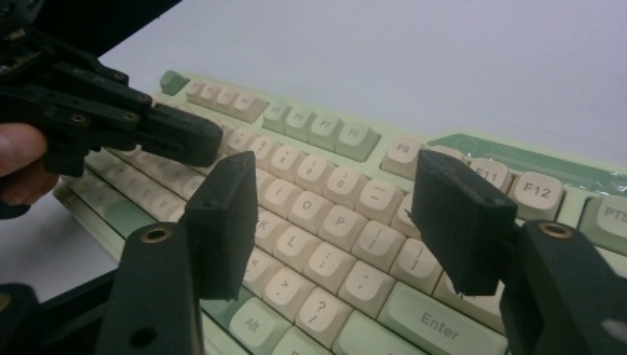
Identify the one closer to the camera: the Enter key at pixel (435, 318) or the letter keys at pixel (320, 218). The Enter key.
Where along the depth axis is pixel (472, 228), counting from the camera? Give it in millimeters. 70 mm.
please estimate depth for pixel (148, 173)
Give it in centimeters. 20.9 cm.
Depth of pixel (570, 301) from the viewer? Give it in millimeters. 50 mm.
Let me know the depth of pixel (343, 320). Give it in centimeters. 12.2 cm.
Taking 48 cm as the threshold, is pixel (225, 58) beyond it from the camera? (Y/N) N.
